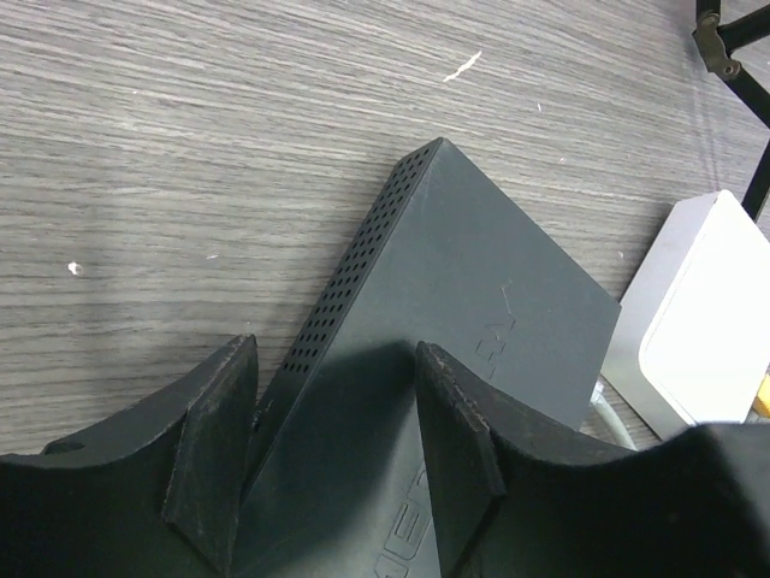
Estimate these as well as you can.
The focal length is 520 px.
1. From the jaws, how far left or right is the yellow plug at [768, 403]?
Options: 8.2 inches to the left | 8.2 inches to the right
8.2 inches to the right
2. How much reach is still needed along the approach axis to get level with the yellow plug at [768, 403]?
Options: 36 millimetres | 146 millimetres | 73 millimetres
36 millimetres
